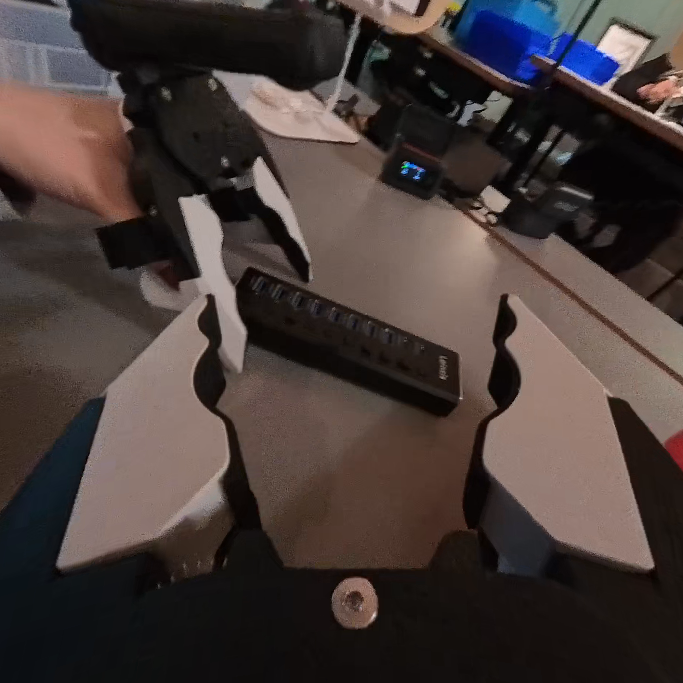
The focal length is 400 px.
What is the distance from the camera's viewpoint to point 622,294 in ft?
1.83

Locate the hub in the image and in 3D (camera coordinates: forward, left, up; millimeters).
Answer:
(348,334), at (267, -6, 6)

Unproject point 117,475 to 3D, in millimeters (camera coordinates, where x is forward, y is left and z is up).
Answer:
(73, 39, -23)

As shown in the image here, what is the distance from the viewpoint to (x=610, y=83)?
6.525 feet

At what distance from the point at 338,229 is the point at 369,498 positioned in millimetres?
269

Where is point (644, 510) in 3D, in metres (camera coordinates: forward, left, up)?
(0.064, -0.049, -0.027)

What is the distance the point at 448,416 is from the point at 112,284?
24.0cm

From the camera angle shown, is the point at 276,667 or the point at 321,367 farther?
the point at 321,367

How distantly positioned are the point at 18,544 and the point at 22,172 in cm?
20.8

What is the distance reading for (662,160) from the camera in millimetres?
1308

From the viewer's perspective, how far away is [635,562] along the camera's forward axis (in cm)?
5.7

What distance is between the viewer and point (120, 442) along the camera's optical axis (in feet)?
0.26

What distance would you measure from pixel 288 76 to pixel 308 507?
0.664ft

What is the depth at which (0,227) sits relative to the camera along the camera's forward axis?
0.26 metres

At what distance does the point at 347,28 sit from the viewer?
79.93 inches

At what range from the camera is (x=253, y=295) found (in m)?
0.26

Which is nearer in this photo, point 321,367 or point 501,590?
point 501,590
